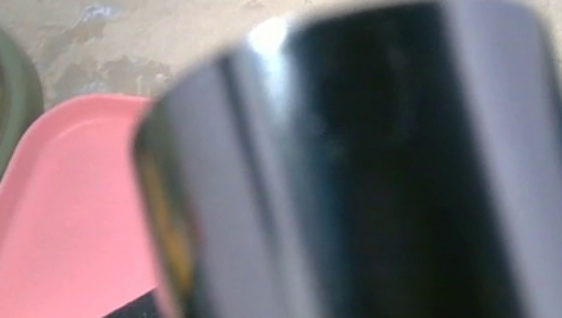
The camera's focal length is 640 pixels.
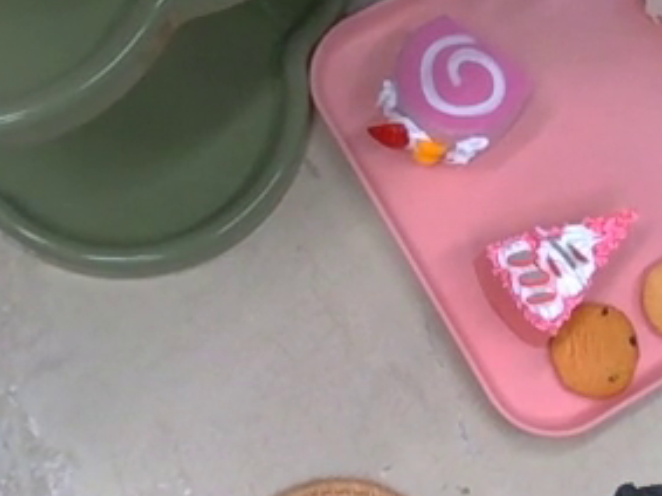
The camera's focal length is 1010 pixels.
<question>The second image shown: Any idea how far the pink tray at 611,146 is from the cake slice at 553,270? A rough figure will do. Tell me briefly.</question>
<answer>It's about 89 millimetres.</answer>
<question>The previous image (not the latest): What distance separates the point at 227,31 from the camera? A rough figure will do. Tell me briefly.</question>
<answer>It's 332 millimetres away.</answer>
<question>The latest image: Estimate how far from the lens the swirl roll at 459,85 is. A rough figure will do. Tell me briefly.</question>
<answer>Somewhere near 452 millimetres.</answer>
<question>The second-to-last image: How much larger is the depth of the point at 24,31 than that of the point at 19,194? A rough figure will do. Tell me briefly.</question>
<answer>By about 55 millimetres.</answer>
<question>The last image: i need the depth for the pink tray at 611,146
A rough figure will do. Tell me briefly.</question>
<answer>Its depth is about 484 millimetres.</answer>
